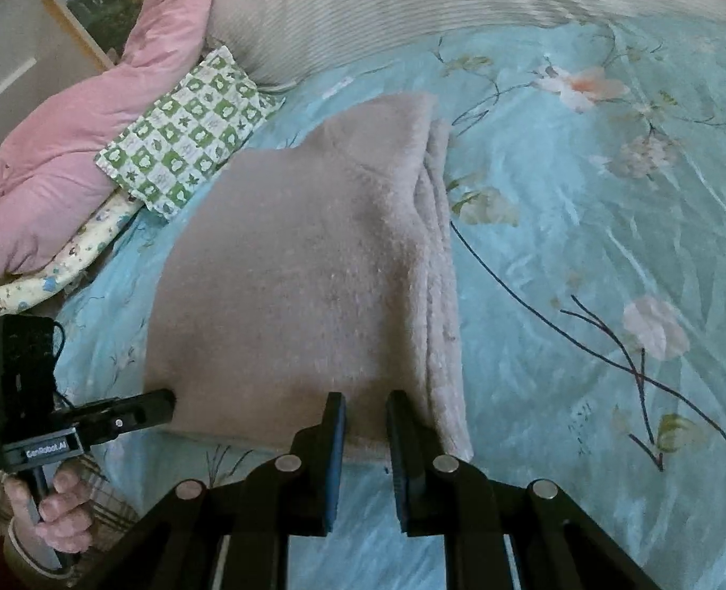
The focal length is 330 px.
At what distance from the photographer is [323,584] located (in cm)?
9.9

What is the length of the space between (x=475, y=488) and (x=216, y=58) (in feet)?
2.55

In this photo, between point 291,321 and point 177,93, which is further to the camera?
point 177,93

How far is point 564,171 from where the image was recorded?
0.18m

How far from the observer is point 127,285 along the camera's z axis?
458 mm

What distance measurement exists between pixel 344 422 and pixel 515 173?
0.633 ft

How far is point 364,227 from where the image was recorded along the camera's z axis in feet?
0.51

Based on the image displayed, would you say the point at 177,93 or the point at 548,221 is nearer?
the point at 548,221

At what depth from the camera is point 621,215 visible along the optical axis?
0.452 ft

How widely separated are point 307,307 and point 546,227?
0.14m

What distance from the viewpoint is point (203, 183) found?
54.2 centimetres

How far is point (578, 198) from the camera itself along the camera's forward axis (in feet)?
0.53

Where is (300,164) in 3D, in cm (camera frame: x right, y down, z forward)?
(-4.5, -9.5, 22.1)

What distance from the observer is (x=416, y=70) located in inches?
15.16

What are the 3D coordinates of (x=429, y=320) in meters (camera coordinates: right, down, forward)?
(0.025, 0.009, 0.121)

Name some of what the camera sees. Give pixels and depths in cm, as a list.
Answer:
- bed (606, 244): 13.3 cm
- beige garment (303, 286): 15.5 cm

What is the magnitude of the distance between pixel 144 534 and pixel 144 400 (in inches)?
5.30

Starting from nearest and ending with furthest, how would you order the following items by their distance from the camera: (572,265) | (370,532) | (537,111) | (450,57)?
(370,532) < (572,265) < (537,111) < (450,57)
